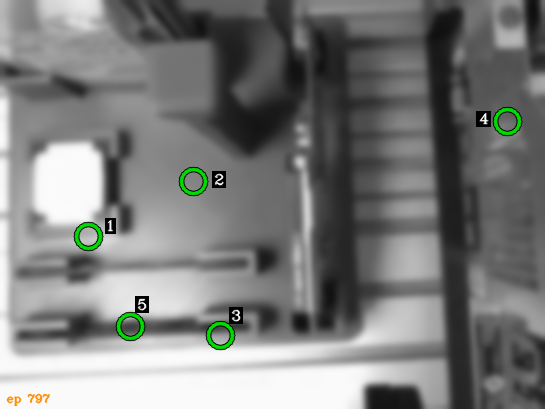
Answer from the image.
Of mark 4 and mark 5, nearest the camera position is mark 4.
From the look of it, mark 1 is 37 centimeters from the camera.
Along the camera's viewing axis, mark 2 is 37 centimeters out.
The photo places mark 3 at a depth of 34 centimeters.
